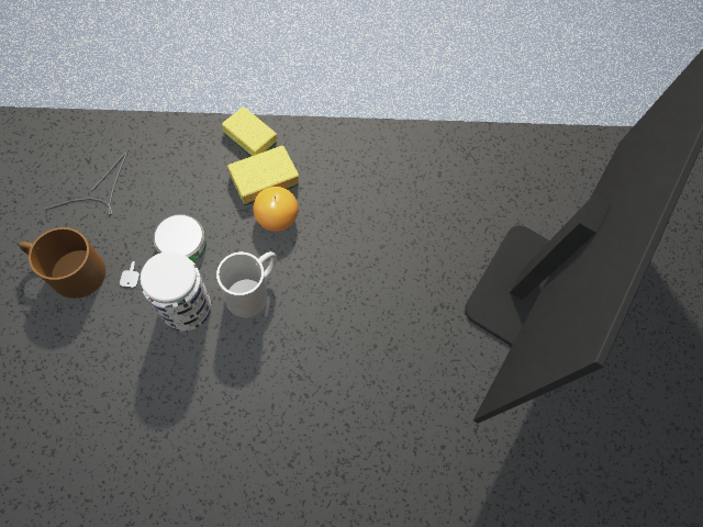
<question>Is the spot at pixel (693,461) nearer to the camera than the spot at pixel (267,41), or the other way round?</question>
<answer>spot at pixel (693,461)</answer>
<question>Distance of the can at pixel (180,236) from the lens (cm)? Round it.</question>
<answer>96</answer>
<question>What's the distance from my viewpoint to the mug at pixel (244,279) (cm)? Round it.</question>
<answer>97</answer>
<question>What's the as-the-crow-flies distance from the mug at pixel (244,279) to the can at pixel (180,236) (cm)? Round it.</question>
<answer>13</answer>
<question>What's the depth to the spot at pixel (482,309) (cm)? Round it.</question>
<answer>98</answer>
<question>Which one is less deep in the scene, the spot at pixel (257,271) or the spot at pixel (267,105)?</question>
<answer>spot at pixel (257,271)</answer>
